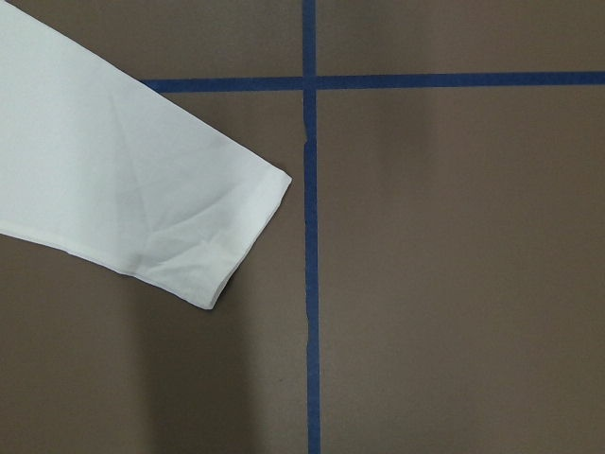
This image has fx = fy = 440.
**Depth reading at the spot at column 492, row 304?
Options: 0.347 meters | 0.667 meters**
0.347 meters

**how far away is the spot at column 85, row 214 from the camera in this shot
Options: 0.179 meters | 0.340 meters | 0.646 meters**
0.340 meters

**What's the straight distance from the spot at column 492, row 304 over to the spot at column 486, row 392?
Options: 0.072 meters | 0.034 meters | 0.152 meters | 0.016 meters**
0.072 meters

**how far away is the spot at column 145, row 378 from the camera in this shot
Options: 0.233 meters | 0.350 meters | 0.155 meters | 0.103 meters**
0.350 meters

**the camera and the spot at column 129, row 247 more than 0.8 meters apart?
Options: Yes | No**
No

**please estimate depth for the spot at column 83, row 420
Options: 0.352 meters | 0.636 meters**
0.352 meters

